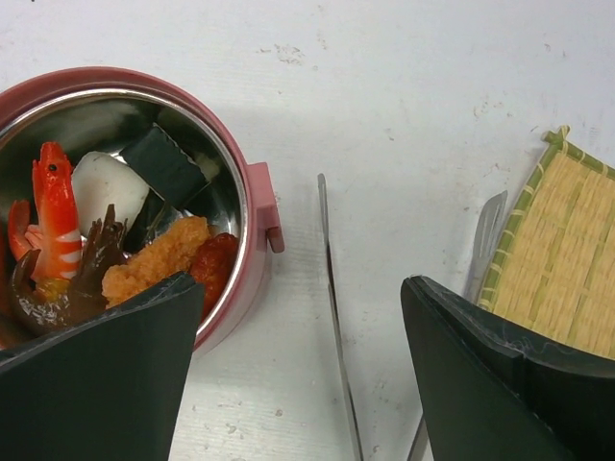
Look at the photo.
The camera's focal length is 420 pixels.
* **the spot at pixel [613, 188] distance to camera:** 34.4 centimeters
* **closer one (the spot at pixel [314, 312], the spot at pixel [200, 245]):** The spot at pixel [200, 245]
* **the spot at pixel [236, 366] depth value:** 32.2 centimeters
* **the spot at pixel [354, 276] to the spot at pixel [192, 183] straight line:** 17.2 centimeters
